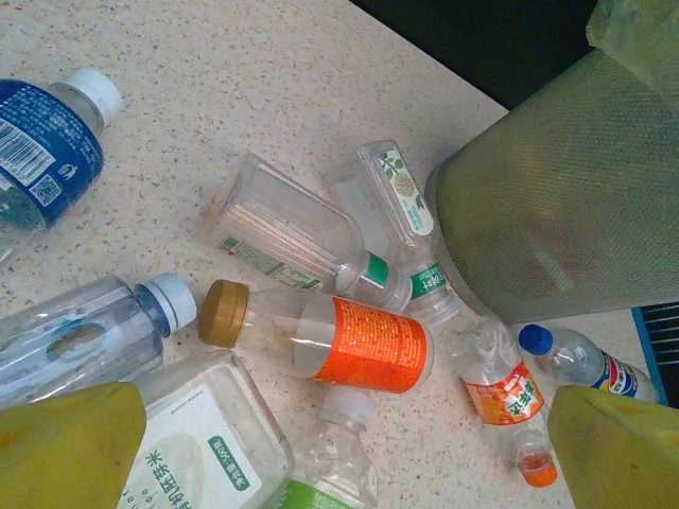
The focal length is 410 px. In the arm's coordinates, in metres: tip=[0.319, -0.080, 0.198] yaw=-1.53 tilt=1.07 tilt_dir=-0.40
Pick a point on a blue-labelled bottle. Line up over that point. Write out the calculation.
Blue-labelled bottle: pixel (96, 334)
Spot straight below the gripper: (171, 425)
Gap right in the image ≈ -0.039 m
Gap up in the image ≈ 0.038 m
Image right, in the arm's axes = (cos(yaw), sin(yaw)) = (cos(-1.53), sin(-1.53)) = (0.041, -0.999)
Image up, in the arm's axes = (-sin(yaw), cos(yaw)) = (0.999, 0.041)
Move = gap right × image right + gap up × image up = -0.039 × (0.041, -0.999) + 0.038 × (0.999, 0.041) = (0.036, 0.041) m
New position = tip + move = (0.319, -0.080) + (0.036, 0.041) = (0.355, -0.039) m
Length of the move = √(0.036² + 0.041²) = 0.055 m
Already lined up (within 0.02 m)? 0.055 ≥ 0.02, so no
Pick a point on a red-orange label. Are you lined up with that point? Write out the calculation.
Red-orange label: pixel (378, 352)
Spot straight below the gripper: (171, 425)
Gap right in the image ≈ 0.121 m
Gap up in the image ≈ 0.049 m
Image right, in the arm's axes = (cos(yaw), sin(yaw)) = (cos(-1.53), sin(-1.53)) = (0.041, -0.999)
Image up, in the arm's axes = (-sin(yaw), cos(yaw)) = (0.999, 0.041)
Move = gap right × image right + gap up × image up = 0.121 × (0.041, -0.999) + 0.049 × (0.999, 0.041) = (0.054, -0.119) m
New position = tip + move = (0.319, -0.080) + (0.054, -0.119) = (0.373, -0.199) m
Length of the move = √(0.054² + (-0.119)²) = 0.131 m
Lined up (within 0.02 m)? 0.131 ≥ 0.02, so no
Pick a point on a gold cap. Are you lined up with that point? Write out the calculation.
Gold cap: pixel (225, 306)
Spot straight below the gripper: (171, 425)
Gap right in the image ≈ 0.022 m
Gap up in the image ≈ 0.065 m
Image right, in the arm's axes = (cos(yaw), sin(yaw)) = (cos(-1.53), sin(-1.53)) = (0.041, -0.999)
Image up, in the arm's axes = (-sin(yaw), cos(yaw)) = (0.999, 0.041)
Move = gap right × image right + gap up × image up = 0.022 × (0.041, -0.999) + 0.065 × (0.999, 0.041) = (0.066, -0.019) m
New position = tip + move = (0.319, -0.080) + (0.066, -0.019) = (0.385, -0.099) m
Length of the move = √(0.066² + (-0.019)²) = 0.069 m
Lined up (within 0.02 m)? 0.069 ≥ 0.02, so no
